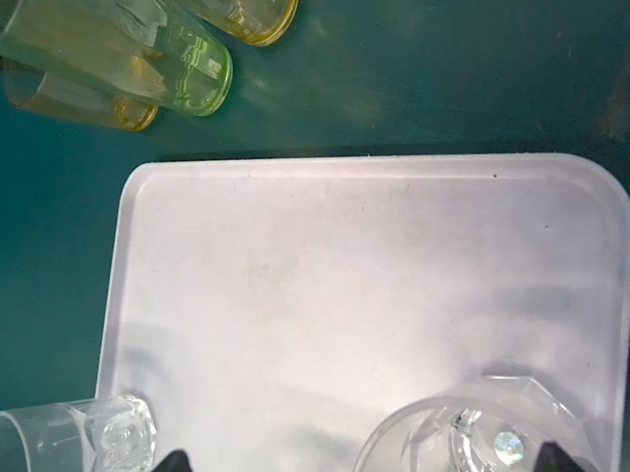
Q: Am I, at my fingertips, closer than 190 millimetres to the pink-lilac tray at x=367, y=284? Yes or no?
A: Yes
